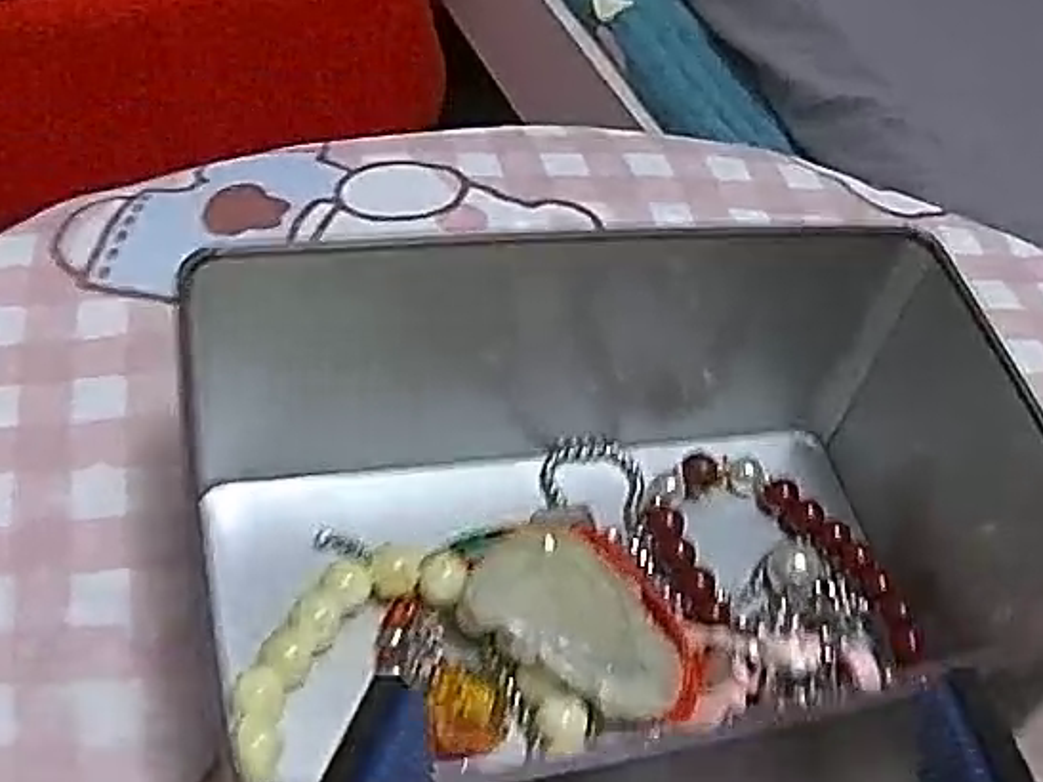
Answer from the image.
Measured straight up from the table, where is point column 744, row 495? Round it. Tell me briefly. Point column 744, row 495 is 0 cm above the table.
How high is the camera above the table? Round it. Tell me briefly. The camera is 20 cm above the table.
